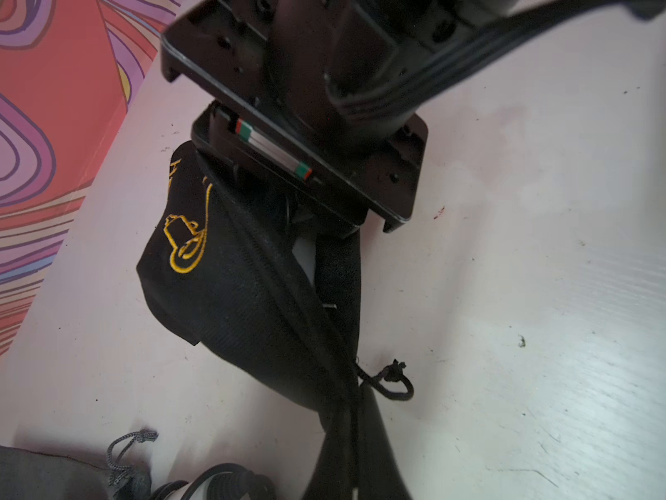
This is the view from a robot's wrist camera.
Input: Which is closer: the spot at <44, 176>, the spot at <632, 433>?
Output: the spot at <632, 433>
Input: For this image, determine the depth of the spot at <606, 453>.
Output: 143 millimetres
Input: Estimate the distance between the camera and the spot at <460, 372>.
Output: 183 millimetres
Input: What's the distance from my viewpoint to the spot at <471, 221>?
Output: 204 millimetres
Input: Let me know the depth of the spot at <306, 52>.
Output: 87 millimetres
